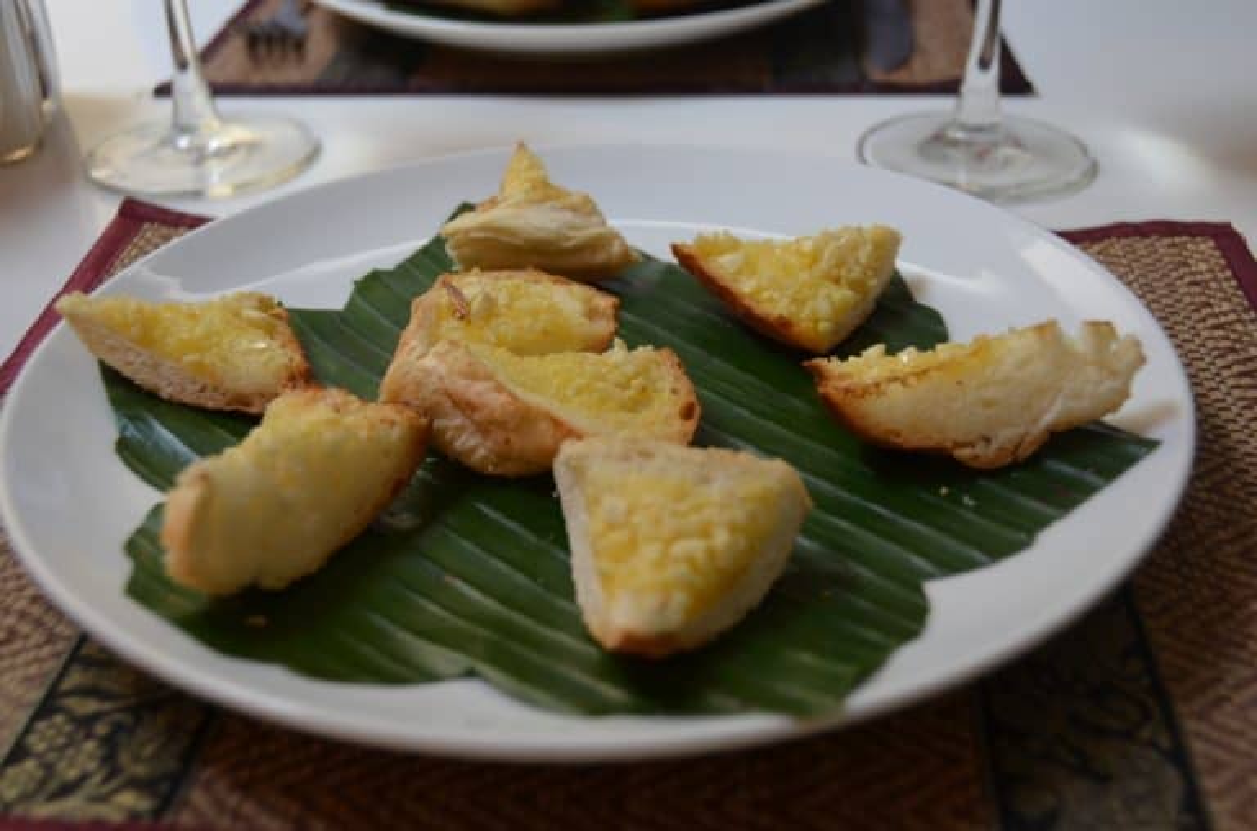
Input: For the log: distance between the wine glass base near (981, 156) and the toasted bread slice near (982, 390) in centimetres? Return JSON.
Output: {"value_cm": 22.5}
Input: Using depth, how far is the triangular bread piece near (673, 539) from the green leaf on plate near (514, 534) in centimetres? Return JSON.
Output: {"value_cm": 4.9}
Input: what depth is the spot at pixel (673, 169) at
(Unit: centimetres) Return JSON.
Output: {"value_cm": 55.9}
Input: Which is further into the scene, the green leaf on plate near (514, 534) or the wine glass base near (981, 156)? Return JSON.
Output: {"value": "wine glass base"}
